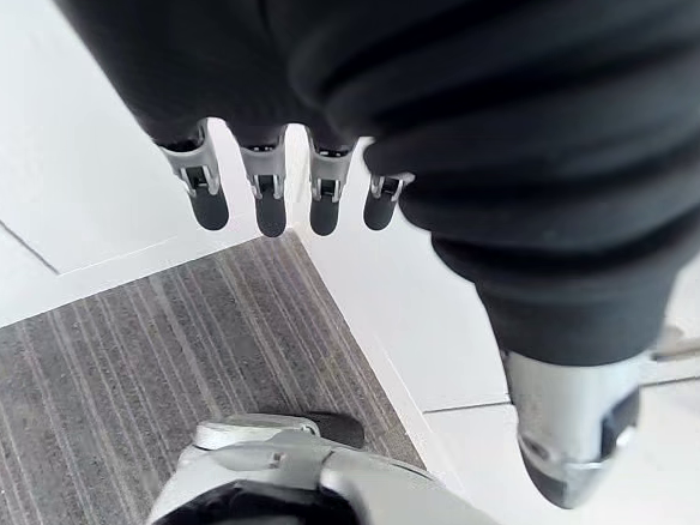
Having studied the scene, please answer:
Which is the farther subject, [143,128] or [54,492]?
[54,492]

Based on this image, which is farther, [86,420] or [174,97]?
[86,420]

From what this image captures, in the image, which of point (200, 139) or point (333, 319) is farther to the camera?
point (333, 319)

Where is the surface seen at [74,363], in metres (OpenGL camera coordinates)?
(-0.416, -0.154, -0.557)

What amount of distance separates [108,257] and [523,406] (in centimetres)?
60.5

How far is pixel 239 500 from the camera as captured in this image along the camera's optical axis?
0.380 feet

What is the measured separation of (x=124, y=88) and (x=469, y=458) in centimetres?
58.0

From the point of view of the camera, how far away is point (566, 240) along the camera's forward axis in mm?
49

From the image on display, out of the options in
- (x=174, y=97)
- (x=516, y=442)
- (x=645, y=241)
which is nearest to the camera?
(x=645, y=241)

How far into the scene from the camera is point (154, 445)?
546 mm

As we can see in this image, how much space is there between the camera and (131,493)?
526mm

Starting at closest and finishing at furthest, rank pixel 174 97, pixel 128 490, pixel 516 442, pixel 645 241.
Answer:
pixel 645 241 < pixel 174 97 < pixel 516 442 < pixel 128 490

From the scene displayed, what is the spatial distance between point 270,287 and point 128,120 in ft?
1.223

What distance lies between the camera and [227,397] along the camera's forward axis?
1.922 feet

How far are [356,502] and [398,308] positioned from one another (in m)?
0.407

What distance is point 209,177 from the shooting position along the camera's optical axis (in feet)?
0.474

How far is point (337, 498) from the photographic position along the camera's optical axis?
0.112 m

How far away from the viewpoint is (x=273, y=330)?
63.9 centimetres

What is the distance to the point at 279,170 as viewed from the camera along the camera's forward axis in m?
0.161

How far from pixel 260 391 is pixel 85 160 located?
1.346ft

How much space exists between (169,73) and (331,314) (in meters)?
0.616

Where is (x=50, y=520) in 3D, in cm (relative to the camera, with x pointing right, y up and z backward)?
(-41.5, -35.9, -49.9)

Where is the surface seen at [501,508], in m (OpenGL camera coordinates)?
(0.217, -0.352, -0.504)
